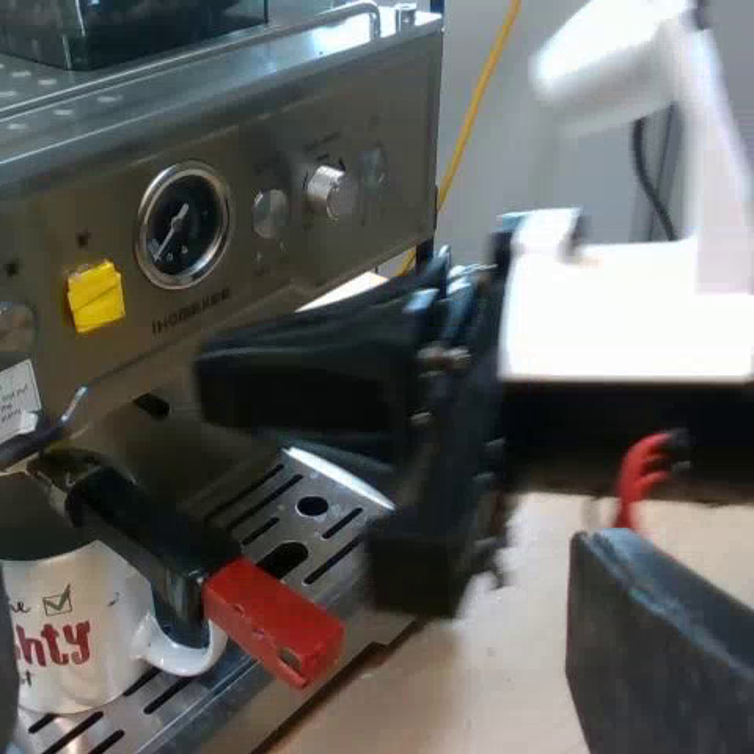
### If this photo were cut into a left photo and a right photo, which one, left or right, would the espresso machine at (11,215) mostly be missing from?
Right.

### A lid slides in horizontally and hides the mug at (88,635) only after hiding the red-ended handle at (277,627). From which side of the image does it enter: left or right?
Right.

